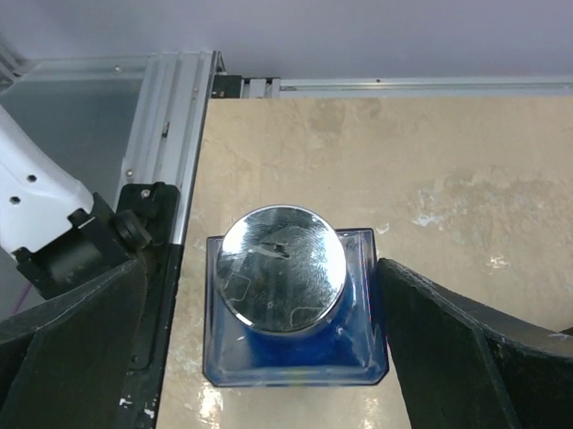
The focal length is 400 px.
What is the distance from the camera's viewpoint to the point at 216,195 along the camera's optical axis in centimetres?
45.5

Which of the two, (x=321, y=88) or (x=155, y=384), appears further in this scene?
(x=321, y=88)

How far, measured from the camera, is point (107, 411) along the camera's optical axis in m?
0.105

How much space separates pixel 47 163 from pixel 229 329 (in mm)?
227

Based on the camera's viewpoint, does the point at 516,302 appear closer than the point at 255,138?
Yes

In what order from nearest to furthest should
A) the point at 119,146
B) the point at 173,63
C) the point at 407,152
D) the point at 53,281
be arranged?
the point at 53,281
the point at 407,152
the point at 119,146
the point at 173,63

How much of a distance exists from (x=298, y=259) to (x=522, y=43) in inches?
20.04

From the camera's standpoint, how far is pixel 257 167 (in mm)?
464

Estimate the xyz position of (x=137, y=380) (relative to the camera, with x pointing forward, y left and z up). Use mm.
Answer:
(383, 148, -165)

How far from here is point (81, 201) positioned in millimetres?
277

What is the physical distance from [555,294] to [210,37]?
0.476 meters

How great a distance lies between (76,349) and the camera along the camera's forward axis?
89 millimetres

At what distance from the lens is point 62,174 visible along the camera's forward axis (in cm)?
27.5

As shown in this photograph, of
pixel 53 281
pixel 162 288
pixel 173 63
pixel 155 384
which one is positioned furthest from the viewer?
pixel 173 63

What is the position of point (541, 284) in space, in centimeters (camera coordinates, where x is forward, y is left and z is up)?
(39.2, -24.2, -6.7)

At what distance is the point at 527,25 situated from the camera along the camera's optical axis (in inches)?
17.94

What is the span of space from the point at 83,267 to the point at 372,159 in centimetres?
31.6

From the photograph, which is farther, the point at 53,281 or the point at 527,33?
the point at 527,33

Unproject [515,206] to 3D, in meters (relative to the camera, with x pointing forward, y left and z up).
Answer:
(0.422, -0.234, 0.008)

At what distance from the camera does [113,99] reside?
0.519 metres

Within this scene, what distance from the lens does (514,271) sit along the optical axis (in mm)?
398

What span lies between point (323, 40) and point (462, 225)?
26.9 centimetres

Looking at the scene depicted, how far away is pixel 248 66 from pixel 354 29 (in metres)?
0.146
